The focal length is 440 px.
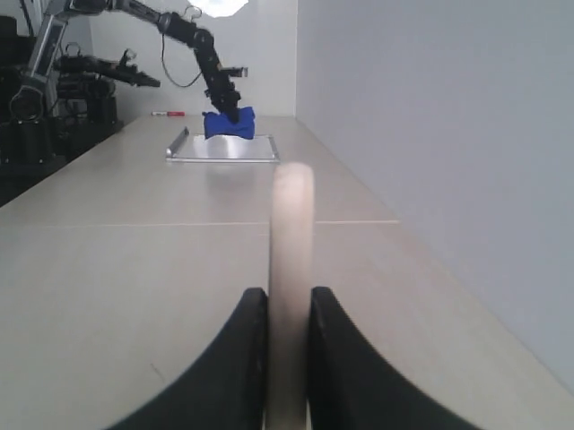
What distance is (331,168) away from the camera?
3.711ft

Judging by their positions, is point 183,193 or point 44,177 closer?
point 183,193

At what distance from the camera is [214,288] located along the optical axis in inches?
21.20

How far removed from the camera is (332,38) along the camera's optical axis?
52.41 inches

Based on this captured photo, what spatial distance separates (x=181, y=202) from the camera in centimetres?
84.9

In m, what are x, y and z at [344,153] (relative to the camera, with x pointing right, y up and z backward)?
(0.157, 0.118, -1.168)

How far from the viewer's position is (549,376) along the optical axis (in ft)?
1.346

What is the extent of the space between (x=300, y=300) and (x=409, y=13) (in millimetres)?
768

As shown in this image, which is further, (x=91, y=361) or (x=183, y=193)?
(x=183, y=193)

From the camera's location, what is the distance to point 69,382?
14.92 inches

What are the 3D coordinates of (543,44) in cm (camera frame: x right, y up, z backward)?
(24.9, 14.9, -43.1)

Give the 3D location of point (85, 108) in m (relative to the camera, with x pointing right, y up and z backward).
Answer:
(-0.716, 0.320, -1.596)

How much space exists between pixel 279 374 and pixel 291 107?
2.028m

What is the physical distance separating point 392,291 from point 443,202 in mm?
166

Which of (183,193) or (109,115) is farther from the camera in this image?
(109,115)

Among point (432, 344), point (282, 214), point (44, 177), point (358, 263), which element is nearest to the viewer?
point (282, 214)

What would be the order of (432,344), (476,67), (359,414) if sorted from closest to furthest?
(359,414)
(432,344)
(476,67)

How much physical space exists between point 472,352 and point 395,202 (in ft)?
1.298

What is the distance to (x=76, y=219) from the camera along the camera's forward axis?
0.747 meters

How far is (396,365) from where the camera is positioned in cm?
41.7

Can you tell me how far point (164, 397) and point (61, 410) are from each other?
13.74 inches

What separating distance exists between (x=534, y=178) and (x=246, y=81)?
1714 mm

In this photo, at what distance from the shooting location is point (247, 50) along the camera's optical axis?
198.3 cm
